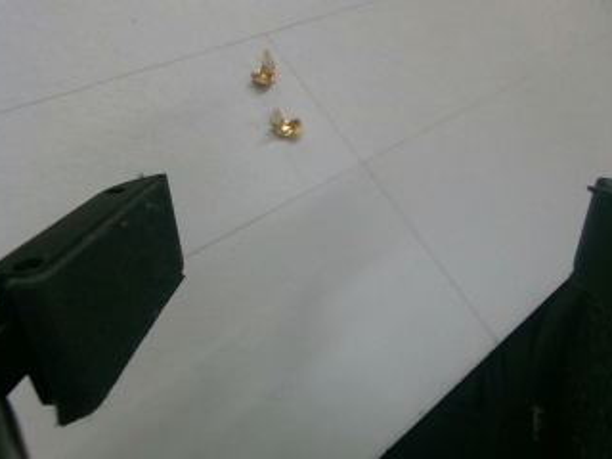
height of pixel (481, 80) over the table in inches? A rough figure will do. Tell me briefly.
Measured up from the table, pixel (481, 80) is at 0 inches.
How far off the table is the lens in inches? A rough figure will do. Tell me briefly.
The lens's height over the table is 7 inches.
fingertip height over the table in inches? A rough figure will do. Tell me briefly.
The fingertips are 3 inches off the table.
